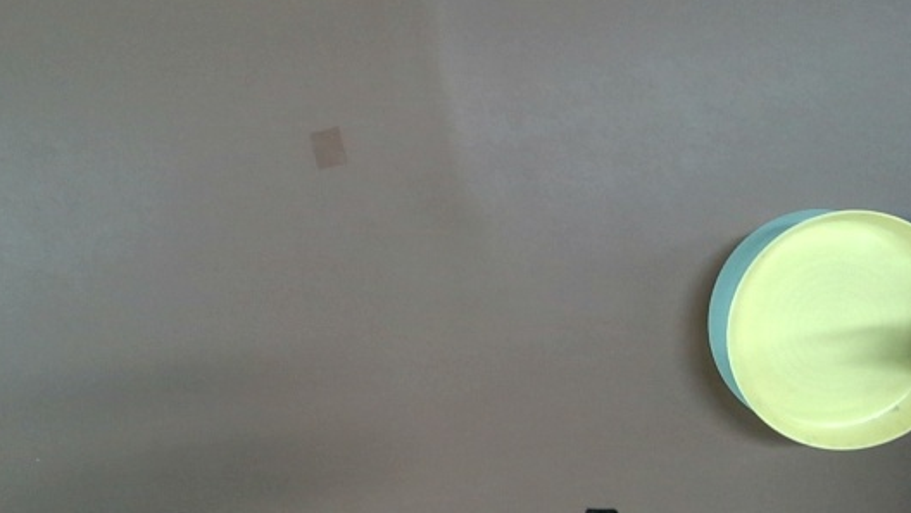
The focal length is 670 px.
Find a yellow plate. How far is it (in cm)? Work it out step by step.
Location: (846, 306)
Opposite edges: (850, 211), (850, 448)
Apparent span = 448 - 211 = 237 px
Real span ≈ 18.8 cm
Distance from the camera = focal length · real span / apparent span = 670 · 18.8 / 237 = 53.1 cm
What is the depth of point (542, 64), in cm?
52.8
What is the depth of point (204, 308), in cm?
53.2
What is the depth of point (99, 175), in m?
0.52
